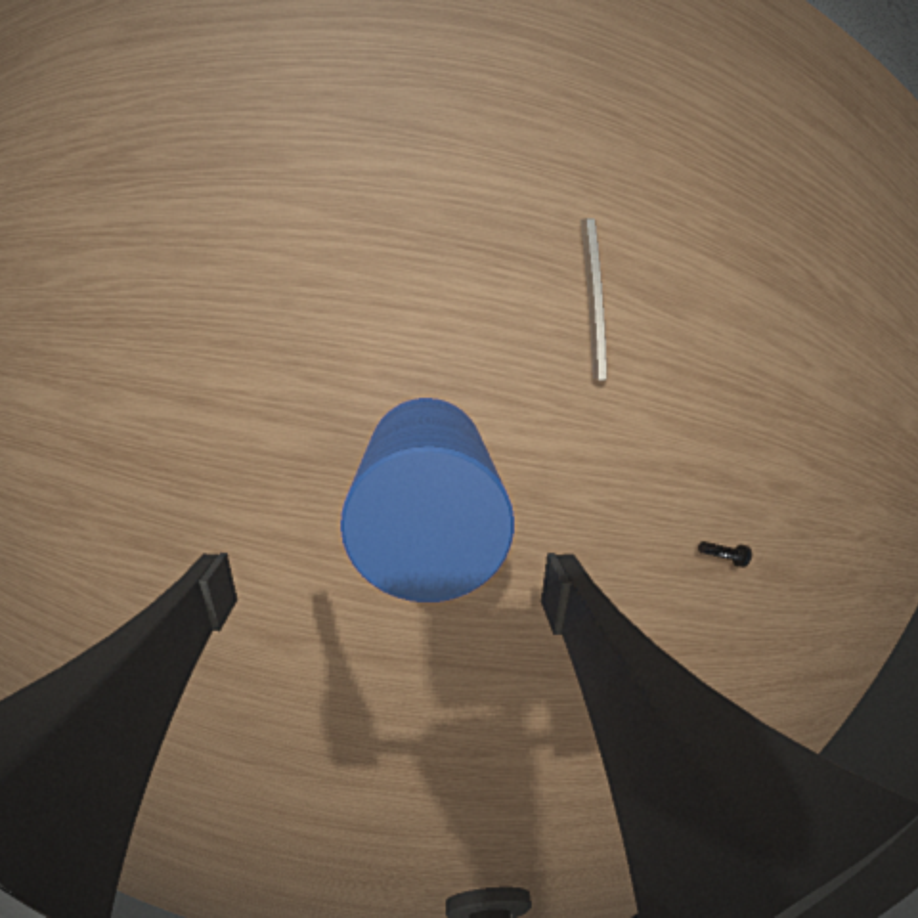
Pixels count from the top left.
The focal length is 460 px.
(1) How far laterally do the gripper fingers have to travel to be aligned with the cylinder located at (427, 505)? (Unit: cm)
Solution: 1.1cm right
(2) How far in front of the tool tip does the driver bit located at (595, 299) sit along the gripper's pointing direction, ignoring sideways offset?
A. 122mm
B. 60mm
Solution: B. 60mm
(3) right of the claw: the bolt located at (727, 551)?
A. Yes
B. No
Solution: A. Yes
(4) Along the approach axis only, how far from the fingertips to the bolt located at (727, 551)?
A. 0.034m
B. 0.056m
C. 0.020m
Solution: B. 0.056m
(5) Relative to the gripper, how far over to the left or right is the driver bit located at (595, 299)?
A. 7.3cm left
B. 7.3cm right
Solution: B. 7.3cm right
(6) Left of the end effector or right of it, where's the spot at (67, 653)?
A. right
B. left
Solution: B. left
